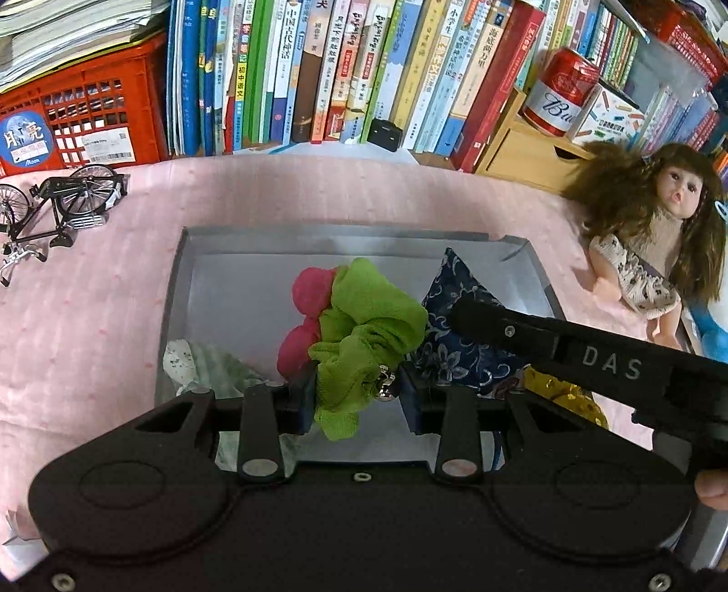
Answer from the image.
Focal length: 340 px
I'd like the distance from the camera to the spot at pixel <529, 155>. It's 0.379 m away.
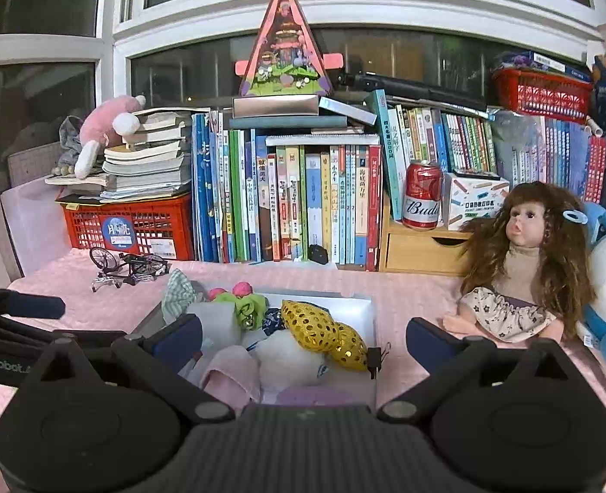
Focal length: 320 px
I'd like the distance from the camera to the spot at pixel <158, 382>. It's 0.065 m away.
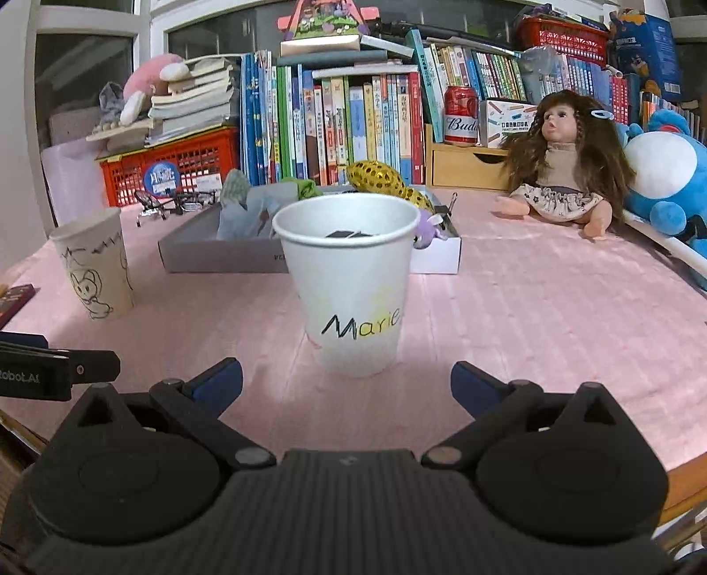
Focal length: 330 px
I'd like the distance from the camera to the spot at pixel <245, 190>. It's 0.413 m away.
